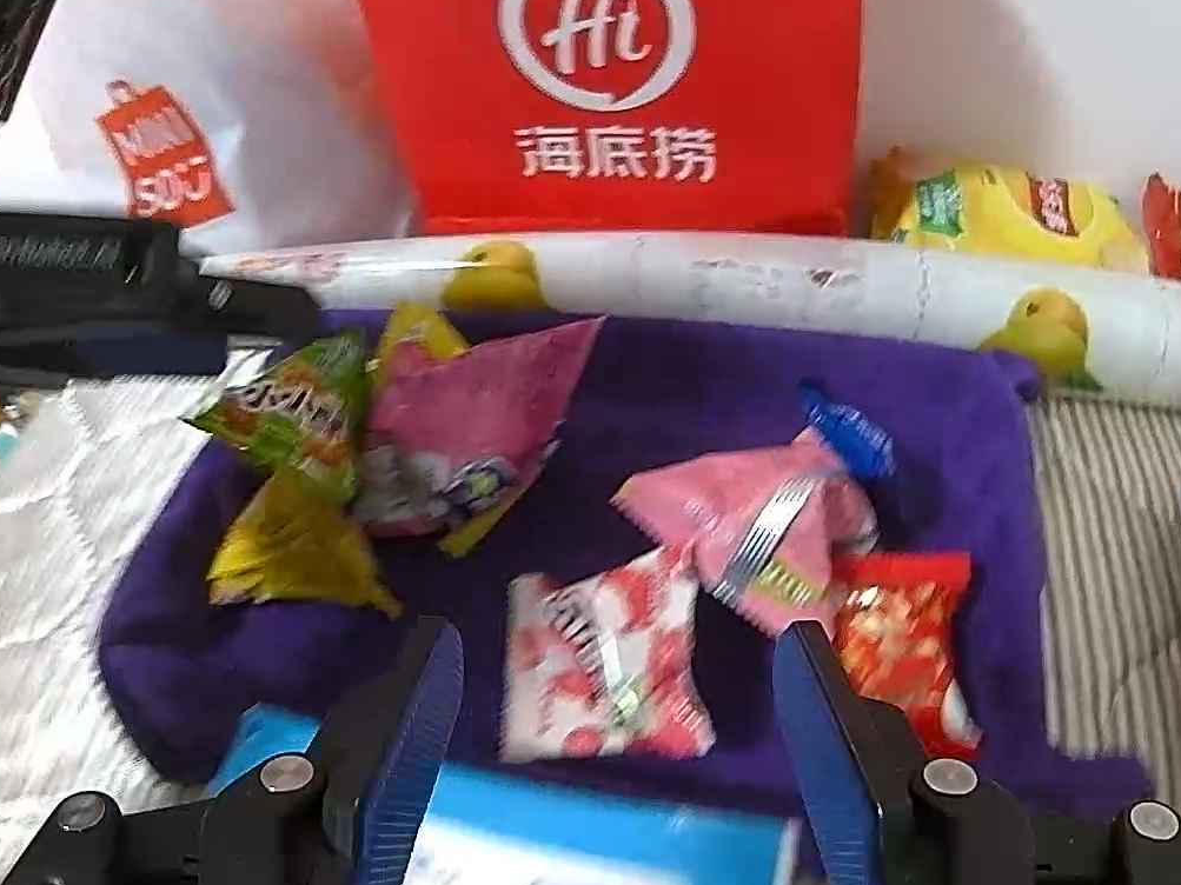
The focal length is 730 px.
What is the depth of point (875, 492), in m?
0.270
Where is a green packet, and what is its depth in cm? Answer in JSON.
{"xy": [293, 417], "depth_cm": 24.9}
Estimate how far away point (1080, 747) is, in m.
0.204
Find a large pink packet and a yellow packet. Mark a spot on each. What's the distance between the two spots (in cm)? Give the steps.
Large pink packet: pixel (457, 438), depth ≈ 25.5 cm
Yellow packet: pixel (293, 544), depth ≈ 24.5 cm
Gap in the image plane ≈ 7.2 cm
Depth gap = 25.5 − 24.5 = 1.0 cm
Distance = √(gap in the image plane² + depth gap²) = √(7.2² + 1.0²) = 7.3 cm
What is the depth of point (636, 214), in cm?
34.5
